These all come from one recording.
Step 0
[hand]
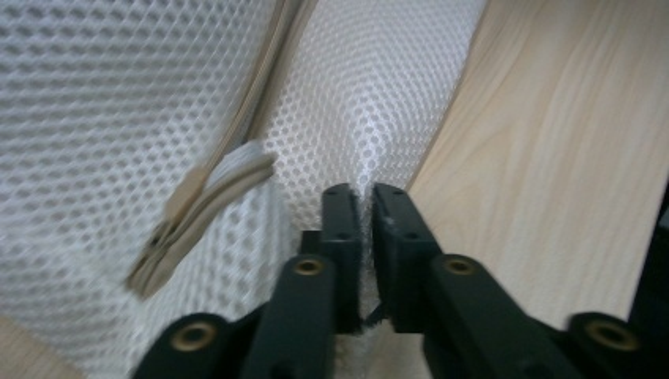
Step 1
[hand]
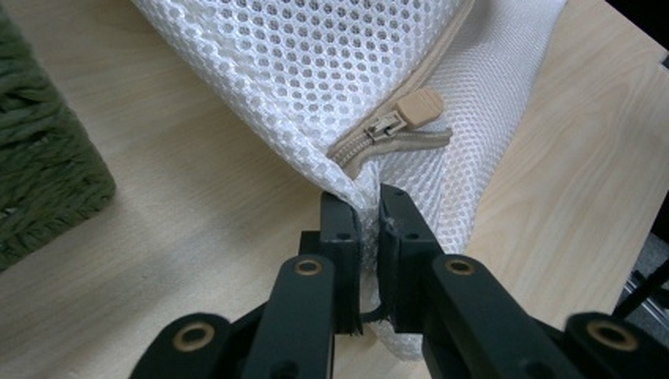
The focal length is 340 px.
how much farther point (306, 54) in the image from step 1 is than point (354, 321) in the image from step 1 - 2.4 centimetres
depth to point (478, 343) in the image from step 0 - 4.8 centimetres
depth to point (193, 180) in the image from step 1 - 13.7 centimetres
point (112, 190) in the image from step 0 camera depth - 9.9 centimetres
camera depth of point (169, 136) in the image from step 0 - 10.4 centimetres
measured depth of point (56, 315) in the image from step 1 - 10.4 centimetres
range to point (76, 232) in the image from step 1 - 11.6 centimetres
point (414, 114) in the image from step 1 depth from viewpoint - 9.4 centimetres
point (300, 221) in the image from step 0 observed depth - 10.3 centimetres
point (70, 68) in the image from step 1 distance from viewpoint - 14.4 centimetres
